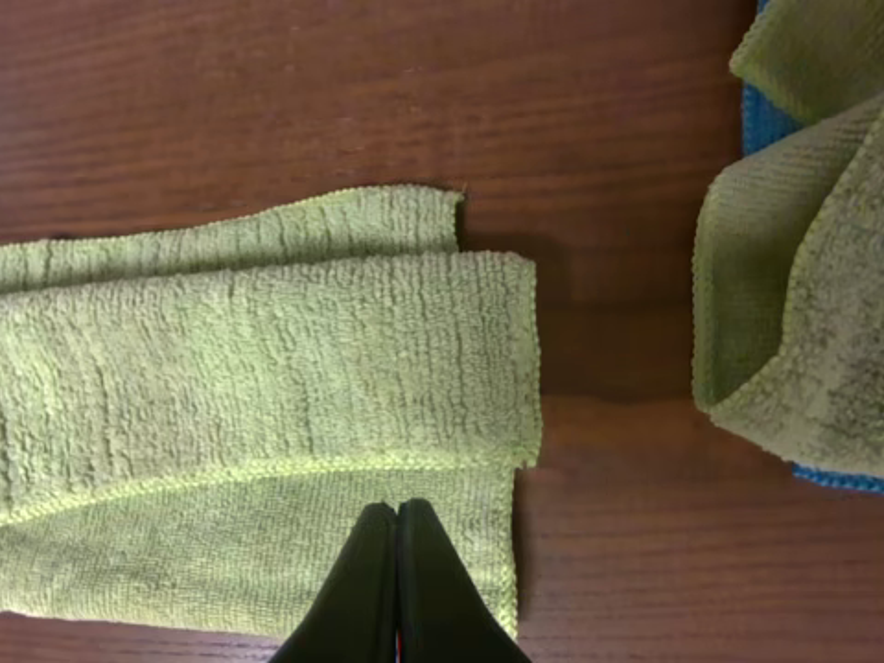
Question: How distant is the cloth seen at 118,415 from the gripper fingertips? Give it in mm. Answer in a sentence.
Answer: The gap is 130 millimeters.

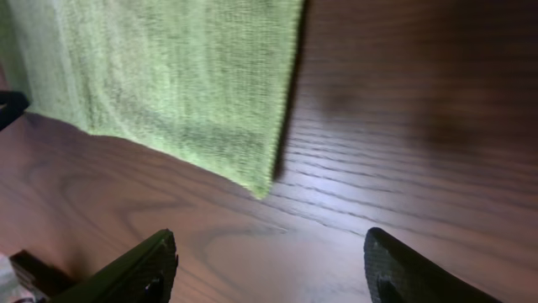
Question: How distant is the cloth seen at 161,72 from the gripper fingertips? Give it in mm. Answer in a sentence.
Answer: The gap is 132 millimeters.

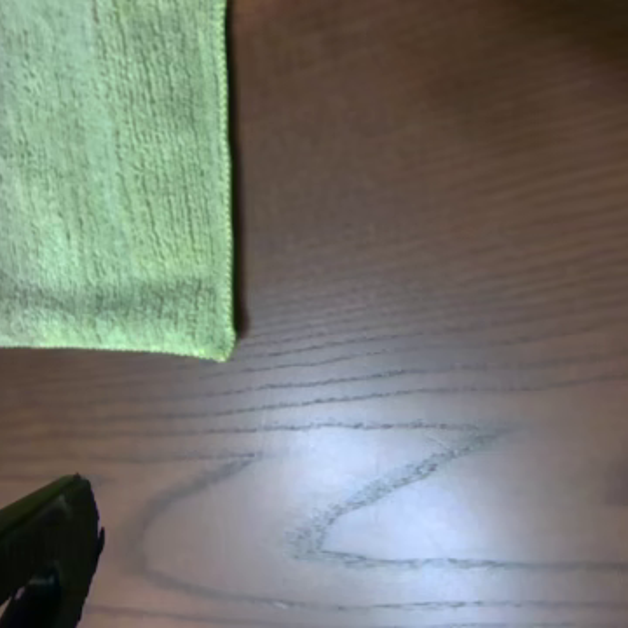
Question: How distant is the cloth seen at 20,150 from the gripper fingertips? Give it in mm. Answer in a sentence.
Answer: The gap is 233 millimeters.

